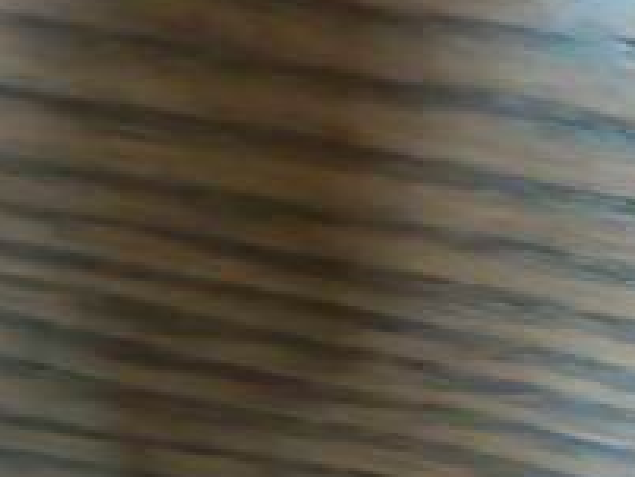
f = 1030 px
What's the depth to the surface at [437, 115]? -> 85 mm
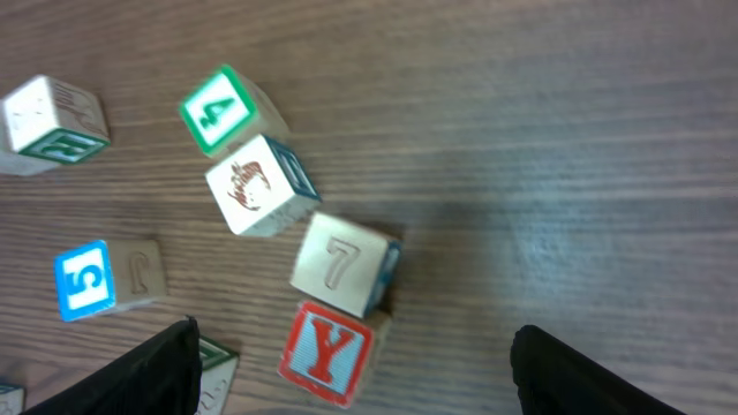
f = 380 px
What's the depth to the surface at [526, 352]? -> 87 mm
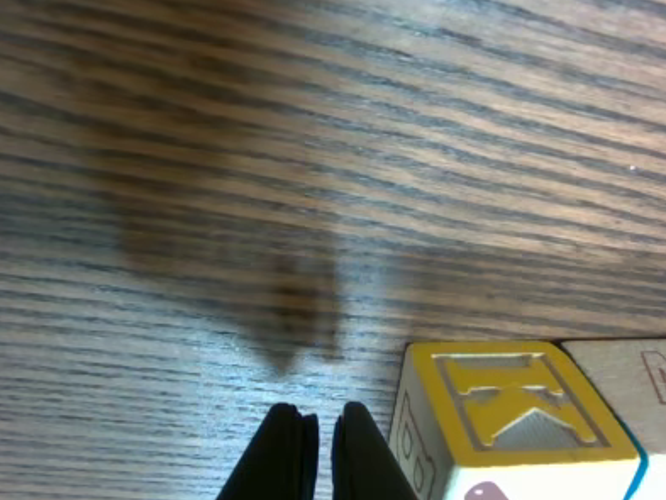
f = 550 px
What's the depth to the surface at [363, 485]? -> 68 mm
